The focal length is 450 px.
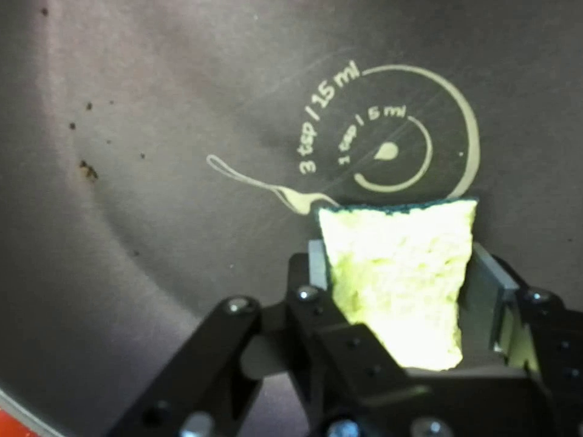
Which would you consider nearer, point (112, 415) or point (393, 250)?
point (393, 250)

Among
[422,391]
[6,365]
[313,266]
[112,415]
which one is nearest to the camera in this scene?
[422,391]

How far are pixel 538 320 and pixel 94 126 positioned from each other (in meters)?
0.154

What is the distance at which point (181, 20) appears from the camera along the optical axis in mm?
140

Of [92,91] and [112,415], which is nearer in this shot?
[92,91]

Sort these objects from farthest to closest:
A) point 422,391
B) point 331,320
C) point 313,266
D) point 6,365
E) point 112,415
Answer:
1. point 112,415
2. point 6,365
3. point 313,266
4. point 331,320
5. point 422,391

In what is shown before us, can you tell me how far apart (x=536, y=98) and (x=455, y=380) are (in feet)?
0.310

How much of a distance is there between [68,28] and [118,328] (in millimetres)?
122

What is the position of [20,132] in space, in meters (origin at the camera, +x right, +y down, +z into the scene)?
(-0.097, -0.031, 0.164)

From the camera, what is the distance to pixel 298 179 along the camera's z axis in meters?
0.162

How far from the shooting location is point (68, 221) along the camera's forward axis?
18.3 centimetres

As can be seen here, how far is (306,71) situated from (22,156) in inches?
4.29

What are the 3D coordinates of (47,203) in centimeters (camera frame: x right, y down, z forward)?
(-9.5, -0.6, 17.7)

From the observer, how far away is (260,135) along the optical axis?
15.6 cm

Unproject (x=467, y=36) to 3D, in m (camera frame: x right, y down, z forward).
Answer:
(0.052, -0.054, 0.130)

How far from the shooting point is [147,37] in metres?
0.145

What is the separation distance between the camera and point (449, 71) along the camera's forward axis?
136 millimetres

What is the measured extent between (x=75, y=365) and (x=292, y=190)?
4.52 inches

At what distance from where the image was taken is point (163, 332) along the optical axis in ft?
0.678

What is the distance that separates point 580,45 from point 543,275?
83 millimetres

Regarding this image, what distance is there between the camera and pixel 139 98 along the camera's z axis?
0.156 m

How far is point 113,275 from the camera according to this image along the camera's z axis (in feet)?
0.642

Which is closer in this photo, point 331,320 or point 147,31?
point 331,320
